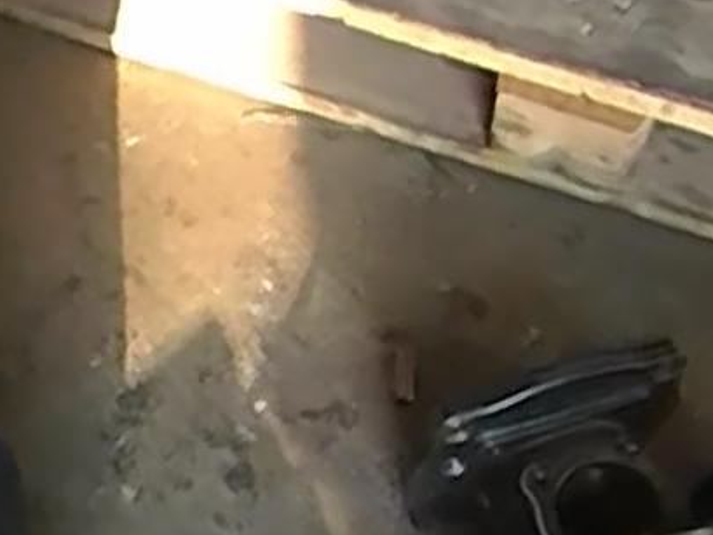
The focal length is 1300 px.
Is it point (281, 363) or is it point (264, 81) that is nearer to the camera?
point (281, 363)

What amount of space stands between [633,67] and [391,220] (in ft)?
0.683

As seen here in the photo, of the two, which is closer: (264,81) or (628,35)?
(628,35)

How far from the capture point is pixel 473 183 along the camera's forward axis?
3.005 ft

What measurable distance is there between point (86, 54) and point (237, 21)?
0.432 feet

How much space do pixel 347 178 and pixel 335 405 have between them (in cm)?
18.6

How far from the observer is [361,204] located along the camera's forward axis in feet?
2.977

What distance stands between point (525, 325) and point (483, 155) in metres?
0.139

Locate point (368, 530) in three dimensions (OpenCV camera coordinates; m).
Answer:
(0.007, 0.150, 0.755)

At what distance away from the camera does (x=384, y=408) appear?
2.647 feet

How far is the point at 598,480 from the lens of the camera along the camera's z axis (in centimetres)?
71.5

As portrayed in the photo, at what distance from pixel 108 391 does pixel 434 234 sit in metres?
0.243

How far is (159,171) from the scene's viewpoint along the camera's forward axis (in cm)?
90.8

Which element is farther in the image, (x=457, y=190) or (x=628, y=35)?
(x=457, y=190)

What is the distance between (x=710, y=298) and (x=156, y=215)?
0.379 meters

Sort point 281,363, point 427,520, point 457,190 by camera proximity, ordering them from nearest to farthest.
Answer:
point 427,520 → point 281,363 → point 457,190

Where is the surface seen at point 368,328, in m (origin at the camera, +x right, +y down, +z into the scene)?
(0.008, 0.039, 0.844)

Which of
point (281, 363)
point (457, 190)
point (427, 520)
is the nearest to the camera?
point (427, 520)

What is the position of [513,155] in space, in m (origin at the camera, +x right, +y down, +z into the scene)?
(0.109, -0.078, 0.901)

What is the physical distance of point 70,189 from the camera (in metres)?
0.887

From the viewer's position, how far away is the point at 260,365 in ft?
2.689

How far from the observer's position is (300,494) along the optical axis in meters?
0.773

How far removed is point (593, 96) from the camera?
78.9 cm
